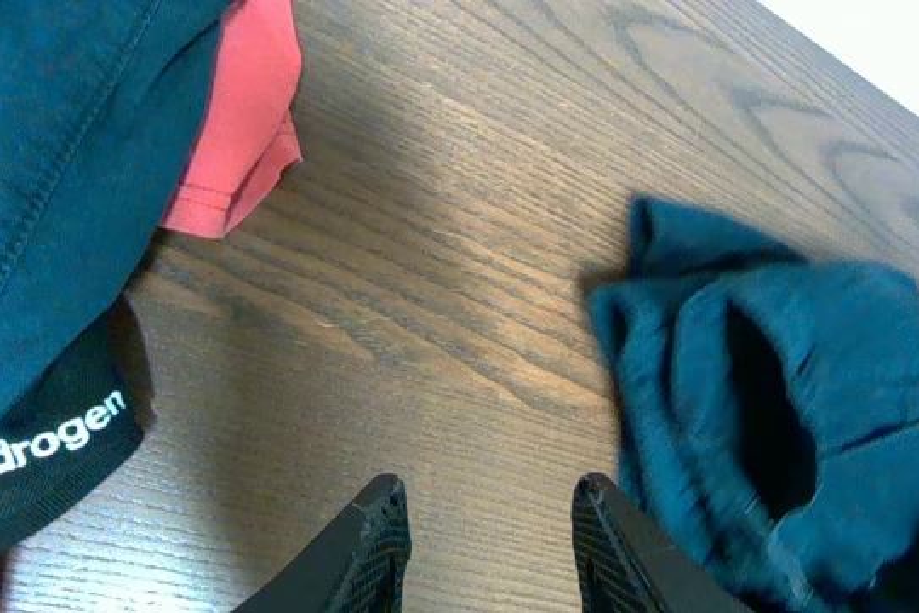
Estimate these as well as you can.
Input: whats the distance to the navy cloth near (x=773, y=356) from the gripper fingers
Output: roughly 27.0cm
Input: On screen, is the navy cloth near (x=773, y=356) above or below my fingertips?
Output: above
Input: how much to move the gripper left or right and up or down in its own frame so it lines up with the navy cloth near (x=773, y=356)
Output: right: 15.9cm and down: 9.0cm
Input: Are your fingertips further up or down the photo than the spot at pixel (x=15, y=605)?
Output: up
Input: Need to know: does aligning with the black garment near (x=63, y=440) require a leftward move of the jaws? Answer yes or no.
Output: yes
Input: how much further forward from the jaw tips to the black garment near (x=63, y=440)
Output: roughly 5.8cm
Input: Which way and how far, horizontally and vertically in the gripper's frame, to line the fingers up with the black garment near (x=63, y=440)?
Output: left: 12.7cm and down: 3.5cm
